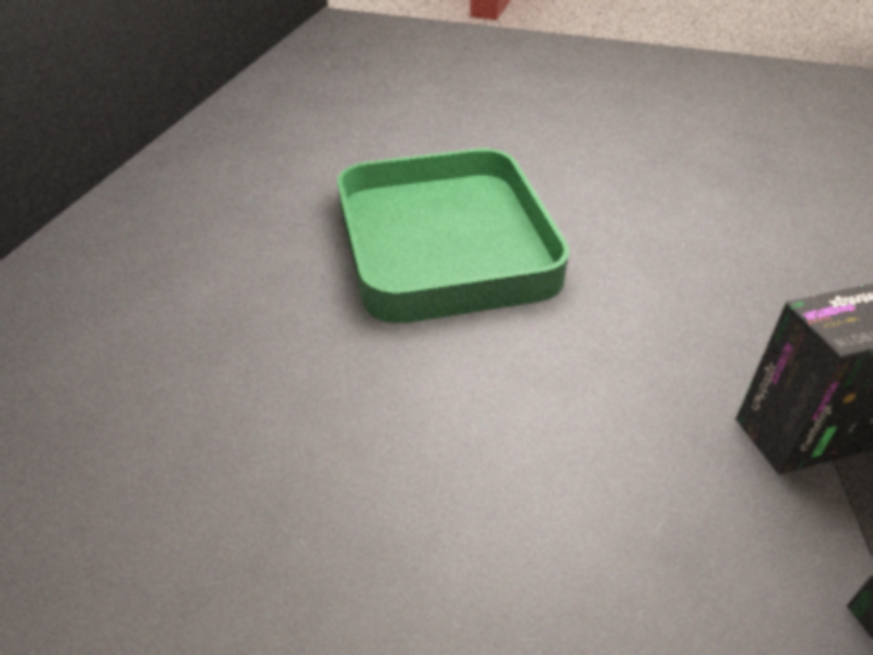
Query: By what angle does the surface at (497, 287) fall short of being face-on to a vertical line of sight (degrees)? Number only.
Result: 89
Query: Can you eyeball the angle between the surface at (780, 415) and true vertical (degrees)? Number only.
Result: 0
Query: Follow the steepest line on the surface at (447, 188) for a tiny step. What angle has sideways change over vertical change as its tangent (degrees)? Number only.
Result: 89
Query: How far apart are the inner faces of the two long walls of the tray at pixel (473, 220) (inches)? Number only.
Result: 5.8
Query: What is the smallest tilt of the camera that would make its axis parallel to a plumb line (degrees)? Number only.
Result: 47
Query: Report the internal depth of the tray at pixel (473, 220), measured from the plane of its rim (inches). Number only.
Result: 1.0
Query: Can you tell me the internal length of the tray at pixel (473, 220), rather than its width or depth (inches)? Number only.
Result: 6.8
